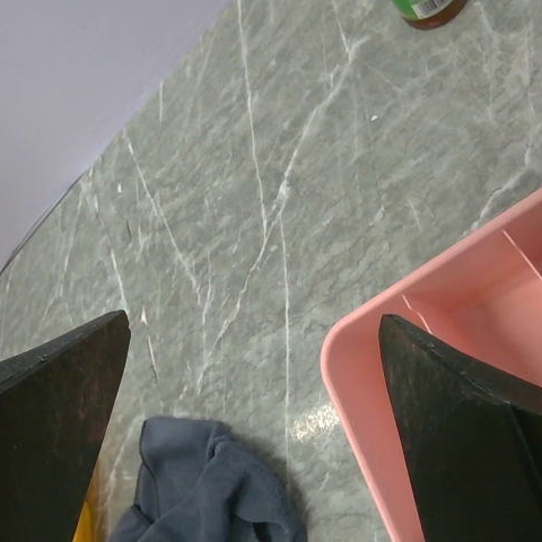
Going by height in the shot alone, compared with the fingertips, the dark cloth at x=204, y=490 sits lower.
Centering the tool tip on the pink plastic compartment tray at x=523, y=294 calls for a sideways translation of 16 centimeters to the right.
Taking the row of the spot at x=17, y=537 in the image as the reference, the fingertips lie above it.
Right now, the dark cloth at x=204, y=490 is 28 centimeters from the gripper tips.
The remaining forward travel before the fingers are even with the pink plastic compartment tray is 8 centimeters.
